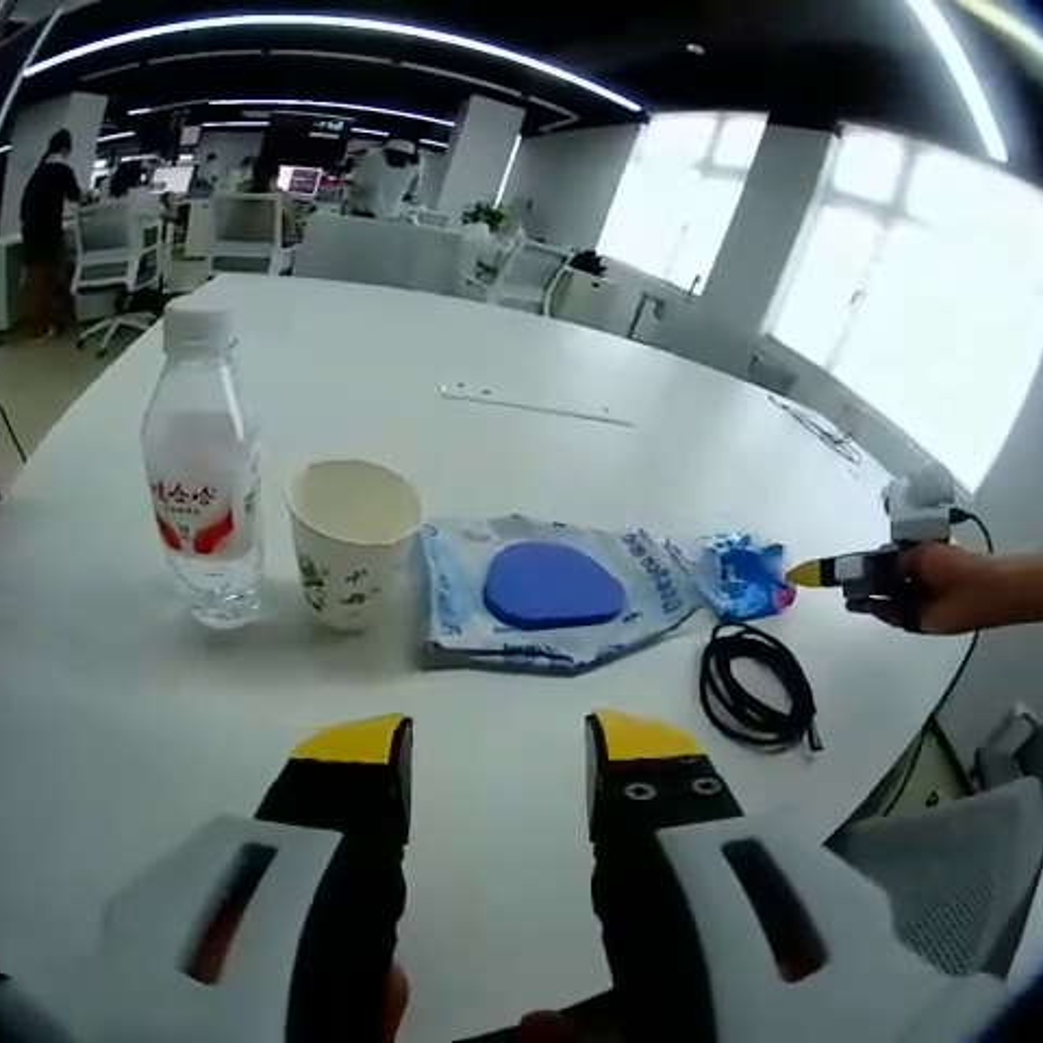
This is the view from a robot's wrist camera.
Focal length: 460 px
> If the arm swaps the places of the cup and the blue lid, which way does the cup travel in the image, left or right?
[A] right
[B] left
A
> In a Ken Burns effect going from the blue lid to the cup, does the view drift right or left?
[A] left
[B] right
A
